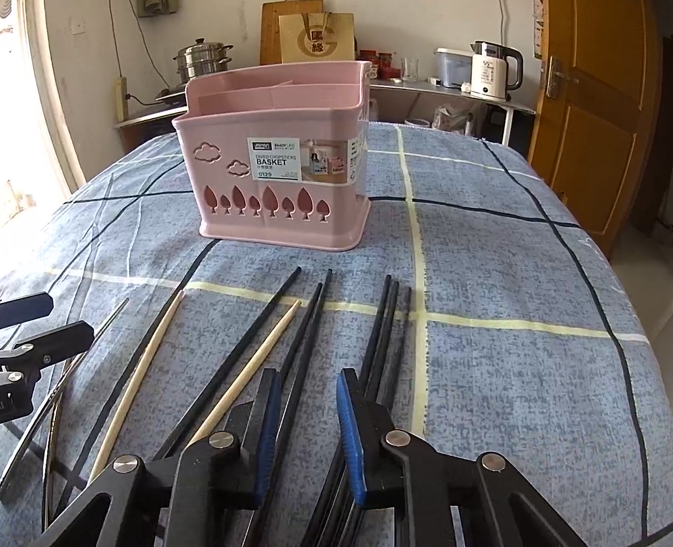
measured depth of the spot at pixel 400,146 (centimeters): 44.7
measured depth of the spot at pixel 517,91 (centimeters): 123.7
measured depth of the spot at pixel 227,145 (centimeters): 21.1
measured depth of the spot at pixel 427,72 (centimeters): 128.8
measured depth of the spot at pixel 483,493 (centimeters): 5.4
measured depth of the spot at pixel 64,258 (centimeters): 25.3
